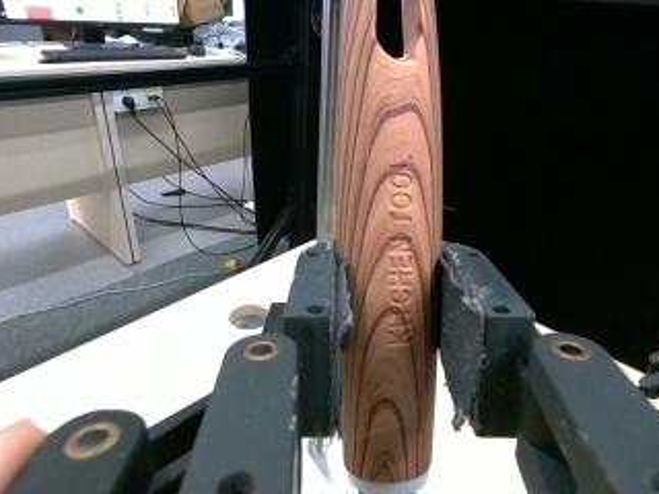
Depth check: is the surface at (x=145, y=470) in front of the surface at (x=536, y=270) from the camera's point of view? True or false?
true

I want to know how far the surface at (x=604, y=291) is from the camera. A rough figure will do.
Somewhere near 1059 millimeters.

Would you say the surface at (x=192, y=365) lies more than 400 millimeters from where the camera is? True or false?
true

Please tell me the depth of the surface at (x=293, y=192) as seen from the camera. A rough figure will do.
Around 1580 millimeters.

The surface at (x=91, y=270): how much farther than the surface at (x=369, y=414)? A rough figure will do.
About 1684 millimeters further away.

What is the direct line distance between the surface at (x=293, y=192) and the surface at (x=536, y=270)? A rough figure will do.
They're about 835 millimeters apart.

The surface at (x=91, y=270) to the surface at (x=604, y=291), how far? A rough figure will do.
Roughly 1761 millimeters.

